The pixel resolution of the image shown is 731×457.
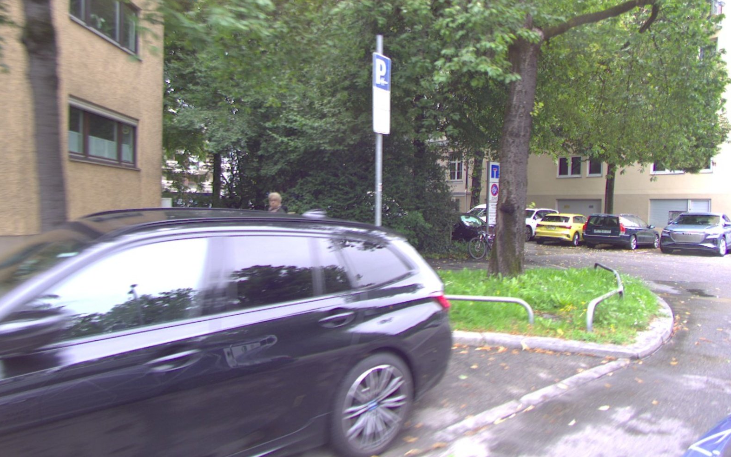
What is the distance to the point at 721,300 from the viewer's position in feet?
28.0

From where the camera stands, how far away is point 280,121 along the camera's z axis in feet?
42.9

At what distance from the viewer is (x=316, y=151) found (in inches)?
518

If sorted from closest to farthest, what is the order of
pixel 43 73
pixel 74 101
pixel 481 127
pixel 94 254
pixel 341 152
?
pixel 94 254 → pixel 43 73 → pixel 74 101 → pixel 341 152 → pixel 481 127

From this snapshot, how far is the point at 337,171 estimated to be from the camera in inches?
516

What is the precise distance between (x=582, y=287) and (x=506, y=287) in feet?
4.34

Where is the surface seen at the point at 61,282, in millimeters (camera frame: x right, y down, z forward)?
(-2161, 372, 3143)

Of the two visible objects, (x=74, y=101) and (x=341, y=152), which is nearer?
(x=74, y=101)

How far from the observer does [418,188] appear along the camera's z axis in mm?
13708

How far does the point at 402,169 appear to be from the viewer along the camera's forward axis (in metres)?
13.4

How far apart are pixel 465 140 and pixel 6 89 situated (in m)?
13.2

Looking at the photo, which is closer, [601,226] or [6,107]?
[6,107]

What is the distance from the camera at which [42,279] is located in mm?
2974

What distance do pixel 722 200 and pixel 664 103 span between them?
1896cm

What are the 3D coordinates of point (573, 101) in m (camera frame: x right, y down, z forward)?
(5.95, -3.52, 13.64)

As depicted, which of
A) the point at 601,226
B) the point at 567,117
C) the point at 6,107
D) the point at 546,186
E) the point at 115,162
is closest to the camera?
the point at 6,107

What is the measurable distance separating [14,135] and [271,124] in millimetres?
6479

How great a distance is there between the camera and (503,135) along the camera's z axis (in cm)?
826

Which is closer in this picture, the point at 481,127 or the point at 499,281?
the point at 499,281

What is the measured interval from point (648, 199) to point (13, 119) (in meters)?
30.7

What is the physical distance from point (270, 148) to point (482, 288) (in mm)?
8753

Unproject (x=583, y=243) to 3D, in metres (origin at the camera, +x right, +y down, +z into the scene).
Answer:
(9.83, 0.64, 21.67)

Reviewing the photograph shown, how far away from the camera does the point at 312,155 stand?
13.1m
